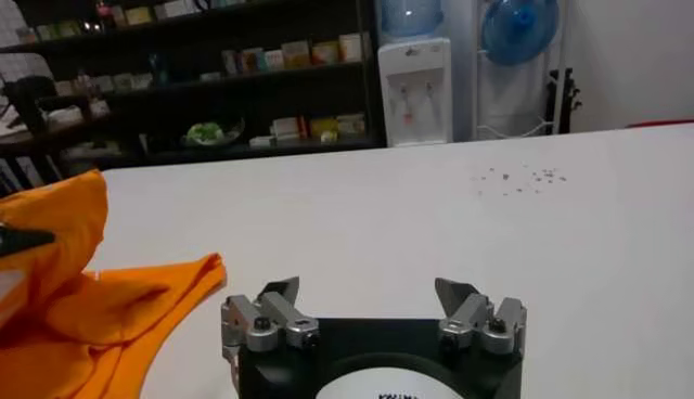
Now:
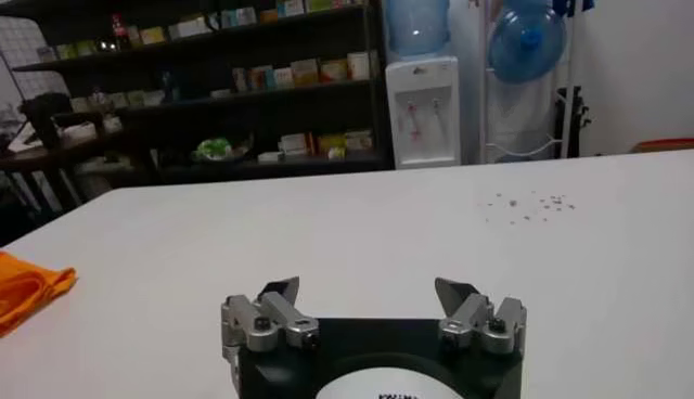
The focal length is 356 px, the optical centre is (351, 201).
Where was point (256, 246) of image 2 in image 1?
[252, 222]
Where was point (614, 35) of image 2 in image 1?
[606, 16]
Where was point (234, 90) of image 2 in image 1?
[224, 73]
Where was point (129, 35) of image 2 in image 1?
[114, 15]
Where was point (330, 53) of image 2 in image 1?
[321, 35]
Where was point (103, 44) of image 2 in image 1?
[87, 25]
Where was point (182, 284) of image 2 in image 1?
[179, 259]
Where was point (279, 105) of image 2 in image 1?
[270, 88]
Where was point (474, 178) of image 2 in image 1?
[467, 154]
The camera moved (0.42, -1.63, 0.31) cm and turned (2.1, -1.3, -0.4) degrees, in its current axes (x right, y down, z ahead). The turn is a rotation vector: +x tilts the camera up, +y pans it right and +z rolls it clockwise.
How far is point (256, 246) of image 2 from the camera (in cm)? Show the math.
Match in image 1: (252, 222)
Lens distortion: small
With the camera's turn undone = (252, 222) rotated by (-2.1, 1.3, 0.4) degrees = (260, 234)
Shift in y = 234 − 246 = -12 px
Pixels from centre = 234 − 201 = 33 px
Depth = (focal length × move down − pixels from centre × move ahead) / shift = (356 × (-1.63) − 33 × 0.31) / (-12) = (-580.28 − 10.23) / (-12) = -590.51 / (-12) = 49.2 cm
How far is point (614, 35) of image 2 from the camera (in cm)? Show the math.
Match in image 1: (606, 16)
Lens distortion: small
With the camera's turn undone = (606, 16) rotated by (-2.1, 1.3, 0.4) degrees = (615, 31)
Shift in y = 31 − 35 = -4 px, too small to triangulate
Depth by eye ≈ 155.5 cm
